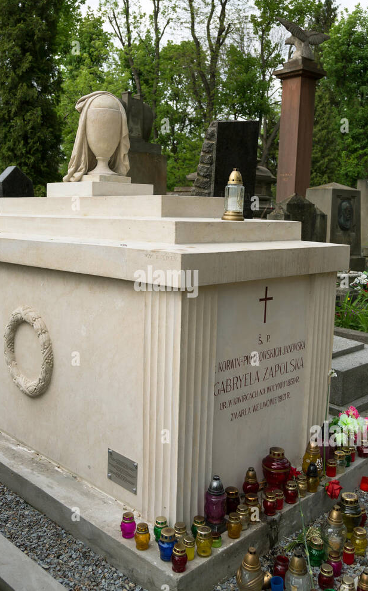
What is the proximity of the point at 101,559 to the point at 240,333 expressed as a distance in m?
1.56

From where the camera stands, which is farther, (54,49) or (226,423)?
(54,49)

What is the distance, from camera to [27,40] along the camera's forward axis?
1649 cm

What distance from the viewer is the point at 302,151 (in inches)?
548

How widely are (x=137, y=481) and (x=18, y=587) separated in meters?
0.84

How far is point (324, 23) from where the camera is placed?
124ft

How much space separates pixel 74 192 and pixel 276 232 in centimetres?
160

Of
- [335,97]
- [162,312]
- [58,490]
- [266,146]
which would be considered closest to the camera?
[162,312]

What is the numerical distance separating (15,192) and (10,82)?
11.4 meters

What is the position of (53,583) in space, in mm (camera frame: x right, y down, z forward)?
(-701, 1546, 2959)

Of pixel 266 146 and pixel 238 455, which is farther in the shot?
pixel 266 146

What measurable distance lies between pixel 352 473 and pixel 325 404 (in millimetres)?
519

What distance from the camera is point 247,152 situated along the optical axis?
16.3 feet

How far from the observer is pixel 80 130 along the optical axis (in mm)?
4702

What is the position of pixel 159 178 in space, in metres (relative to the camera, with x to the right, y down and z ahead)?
(-0.38, -1.83, 8.87)

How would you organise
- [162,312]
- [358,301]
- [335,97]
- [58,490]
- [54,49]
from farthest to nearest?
1. [335,97]
2. [54,49]
3. [358,301]
4. [58,490]
5. [162,312]

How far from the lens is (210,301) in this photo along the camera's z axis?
3.08 metres

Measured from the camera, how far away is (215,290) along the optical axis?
3.10m

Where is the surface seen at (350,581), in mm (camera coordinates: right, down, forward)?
(845, 1454, 2848)

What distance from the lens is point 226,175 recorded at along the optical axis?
4889 mm

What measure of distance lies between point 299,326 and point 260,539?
4.59 ft

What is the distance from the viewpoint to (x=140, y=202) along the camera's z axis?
3.72 meters
